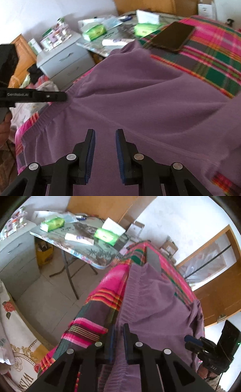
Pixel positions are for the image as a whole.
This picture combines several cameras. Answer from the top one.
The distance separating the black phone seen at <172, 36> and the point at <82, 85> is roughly 25.8 cm.
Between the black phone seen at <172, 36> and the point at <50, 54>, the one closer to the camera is the black phone seen at <172, 36>.
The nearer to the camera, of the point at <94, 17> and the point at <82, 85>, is the point at <82, 85>.
